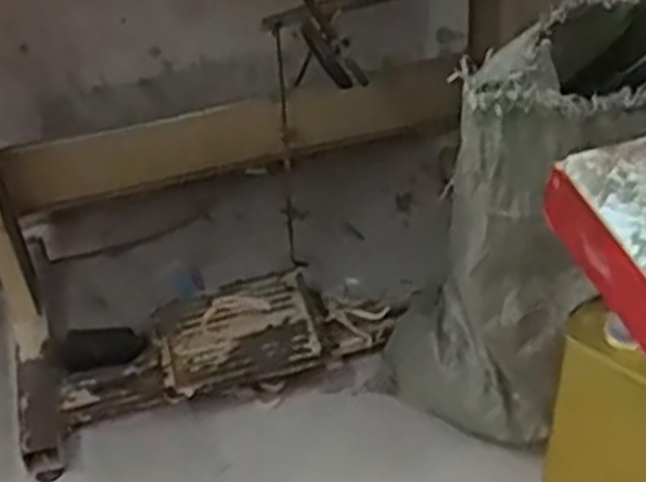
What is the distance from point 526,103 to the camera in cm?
78.7

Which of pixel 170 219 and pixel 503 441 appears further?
pixel 170 219

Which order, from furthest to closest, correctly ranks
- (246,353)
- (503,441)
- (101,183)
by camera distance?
1. (101,183)
2. (246,353)
3. (503,441)

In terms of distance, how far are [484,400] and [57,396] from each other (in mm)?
595

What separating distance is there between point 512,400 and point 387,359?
0.23 m

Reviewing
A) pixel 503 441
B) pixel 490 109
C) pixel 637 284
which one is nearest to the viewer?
pixel 637 284

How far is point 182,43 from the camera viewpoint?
5.098 feet

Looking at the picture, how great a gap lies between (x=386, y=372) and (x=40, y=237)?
24.26 inches

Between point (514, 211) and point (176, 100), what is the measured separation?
896 millimetres

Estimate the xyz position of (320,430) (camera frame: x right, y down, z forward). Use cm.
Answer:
(-0.3, 26.3, 129.1)

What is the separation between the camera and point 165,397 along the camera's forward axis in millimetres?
1300

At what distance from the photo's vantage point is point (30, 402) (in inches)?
51.40

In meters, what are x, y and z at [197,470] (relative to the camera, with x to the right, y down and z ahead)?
(-0.165, 0.302, 1.231)

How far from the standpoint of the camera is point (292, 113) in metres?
1.47

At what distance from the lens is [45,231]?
59.71 inches

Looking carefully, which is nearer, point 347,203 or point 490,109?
point 490,109

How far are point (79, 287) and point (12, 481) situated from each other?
1.220 feet

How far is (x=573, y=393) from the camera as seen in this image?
99.1 centimetres

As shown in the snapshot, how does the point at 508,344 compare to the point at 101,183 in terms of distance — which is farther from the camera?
the point at 101,183

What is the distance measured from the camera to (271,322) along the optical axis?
137.9 centimetres

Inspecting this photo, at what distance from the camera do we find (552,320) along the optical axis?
1016mm

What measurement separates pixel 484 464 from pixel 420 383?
137mm

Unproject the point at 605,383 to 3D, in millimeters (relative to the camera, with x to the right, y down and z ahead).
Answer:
(294, 148, 957)
